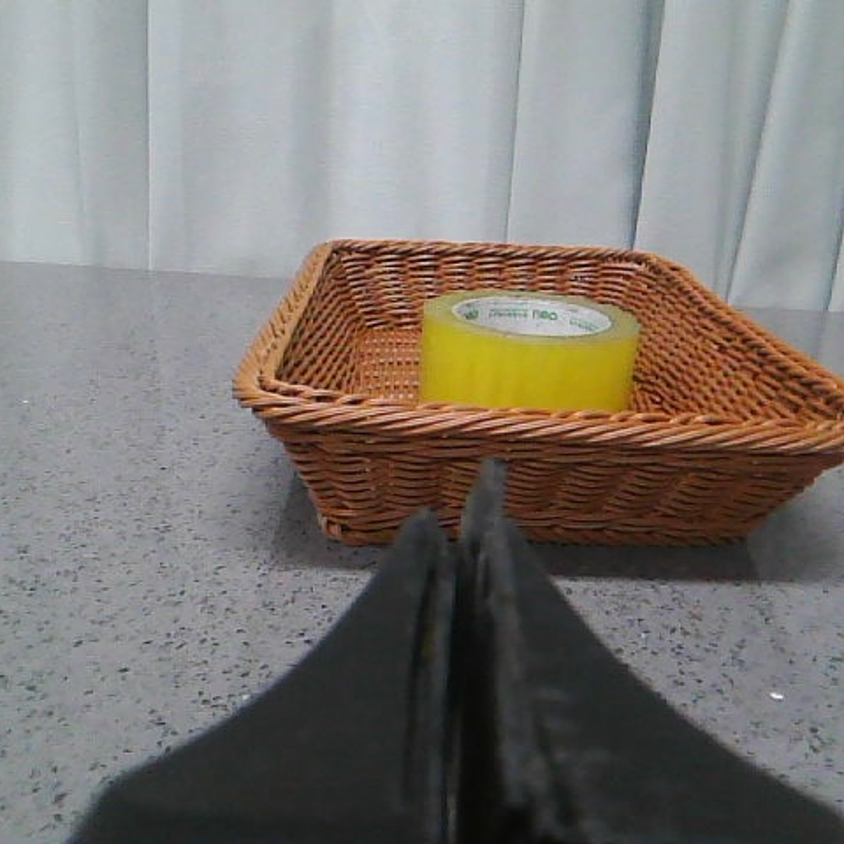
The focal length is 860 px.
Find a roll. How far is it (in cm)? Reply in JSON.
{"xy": [528, 349], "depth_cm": 39.0}
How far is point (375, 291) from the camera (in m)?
0.596
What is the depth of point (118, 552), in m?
0.322
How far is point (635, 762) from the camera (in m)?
0.063
